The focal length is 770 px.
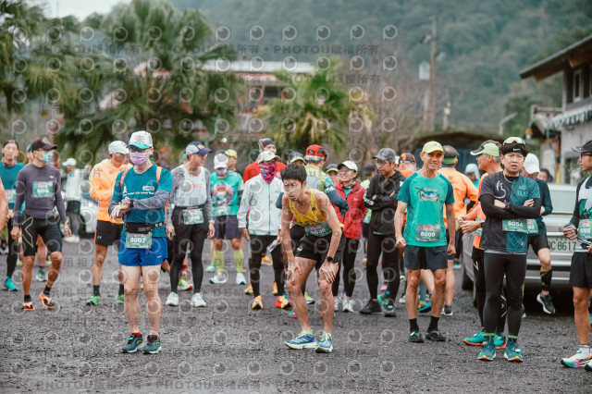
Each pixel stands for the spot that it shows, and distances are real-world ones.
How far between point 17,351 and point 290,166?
3093mm

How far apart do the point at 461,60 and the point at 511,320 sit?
74.5m

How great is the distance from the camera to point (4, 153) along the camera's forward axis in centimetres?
1116

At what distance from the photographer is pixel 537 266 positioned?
9.62 meters

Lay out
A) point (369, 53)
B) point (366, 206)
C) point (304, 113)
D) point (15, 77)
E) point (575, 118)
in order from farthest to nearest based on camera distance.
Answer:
point (369, 53) → point (304, 113) → point (575, 118) → point (15, 77) → point (366, 206)

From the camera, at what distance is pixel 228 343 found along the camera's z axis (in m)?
7.73

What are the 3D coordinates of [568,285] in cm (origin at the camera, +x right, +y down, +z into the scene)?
(342, 111, 963)

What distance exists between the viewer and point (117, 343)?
7.64 metres

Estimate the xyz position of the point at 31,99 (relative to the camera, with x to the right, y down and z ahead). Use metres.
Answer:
(-7.55, -2.79, 21.92)

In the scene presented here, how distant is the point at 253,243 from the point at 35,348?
3.78 m

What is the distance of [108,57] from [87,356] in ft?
73.0

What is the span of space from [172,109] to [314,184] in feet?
66.0

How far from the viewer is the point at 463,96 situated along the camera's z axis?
74.2 meters

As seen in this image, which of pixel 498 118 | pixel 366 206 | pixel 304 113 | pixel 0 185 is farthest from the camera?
pixel 498 118

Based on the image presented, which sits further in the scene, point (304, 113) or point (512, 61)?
point (512, 61)

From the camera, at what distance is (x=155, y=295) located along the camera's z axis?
7355 millimetres

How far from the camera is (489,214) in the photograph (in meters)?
7.29

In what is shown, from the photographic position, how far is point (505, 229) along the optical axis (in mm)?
7246

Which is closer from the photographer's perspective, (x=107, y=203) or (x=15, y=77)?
(x=107, y=203)

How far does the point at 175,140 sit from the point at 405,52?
45.1 metres

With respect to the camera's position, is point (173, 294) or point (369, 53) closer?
point (173, 294)

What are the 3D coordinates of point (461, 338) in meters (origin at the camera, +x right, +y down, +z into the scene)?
(1.81, 1.55, 8.41)

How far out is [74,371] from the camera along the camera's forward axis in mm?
6414
